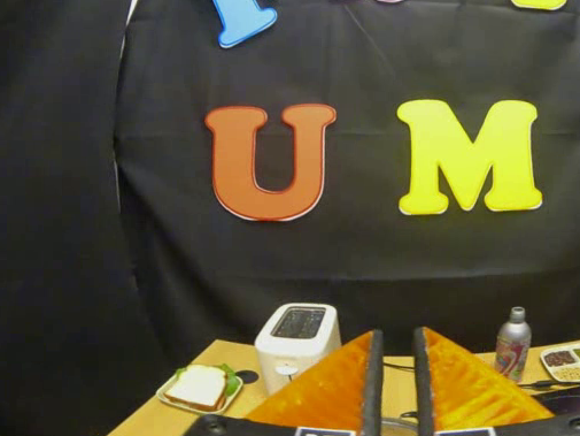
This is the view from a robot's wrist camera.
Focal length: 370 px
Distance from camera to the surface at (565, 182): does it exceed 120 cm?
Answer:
No
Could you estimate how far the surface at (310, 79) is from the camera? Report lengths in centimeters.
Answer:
Roughly 76.2 cm
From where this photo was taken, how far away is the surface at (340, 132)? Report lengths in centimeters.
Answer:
Roughly 76.5 cm
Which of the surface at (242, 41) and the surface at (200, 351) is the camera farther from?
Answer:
The surface at (200, 351)
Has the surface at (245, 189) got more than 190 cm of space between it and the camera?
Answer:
No
